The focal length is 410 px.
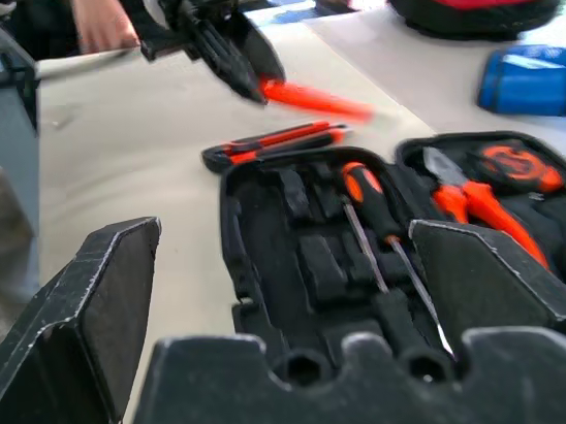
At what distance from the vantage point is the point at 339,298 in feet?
0.829

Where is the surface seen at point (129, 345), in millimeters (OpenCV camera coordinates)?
(-28, 24, 73)

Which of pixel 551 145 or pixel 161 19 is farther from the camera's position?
pixel 551 145

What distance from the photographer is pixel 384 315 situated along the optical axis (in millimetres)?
242

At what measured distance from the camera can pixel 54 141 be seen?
15.29 inches

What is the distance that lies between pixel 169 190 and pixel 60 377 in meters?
0.294

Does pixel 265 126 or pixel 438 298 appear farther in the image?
pixel 265 126

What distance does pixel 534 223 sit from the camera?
0.978 feet

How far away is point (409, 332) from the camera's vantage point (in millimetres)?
232

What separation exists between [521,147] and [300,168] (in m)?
0.191

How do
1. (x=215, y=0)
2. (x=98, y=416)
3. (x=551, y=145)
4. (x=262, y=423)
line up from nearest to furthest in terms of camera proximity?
(x=262, y=423), (x=98, y=416), (x=215, y=0), (x=551, y=145)

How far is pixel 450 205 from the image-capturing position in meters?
0.302

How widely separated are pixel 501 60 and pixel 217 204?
1.004 ft

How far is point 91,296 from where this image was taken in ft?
0.197

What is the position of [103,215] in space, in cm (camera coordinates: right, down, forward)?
(-14.4, 0.2, 31.8)

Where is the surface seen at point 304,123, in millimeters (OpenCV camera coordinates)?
(21, -89, 410)

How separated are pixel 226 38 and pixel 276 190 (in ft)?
0.390

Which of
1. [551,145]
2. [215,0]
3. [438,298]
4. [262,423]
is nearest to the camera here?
[262,423]

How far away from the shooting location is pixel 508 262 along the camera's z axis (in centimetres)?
7.0

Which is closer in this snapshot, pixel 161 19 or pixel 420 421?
pixel 420 421

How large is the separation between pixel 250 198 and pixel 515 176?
20.7cm

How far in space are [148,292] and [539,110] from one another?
409 millimetres

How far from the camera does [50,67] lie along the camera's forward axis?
19.70 inches
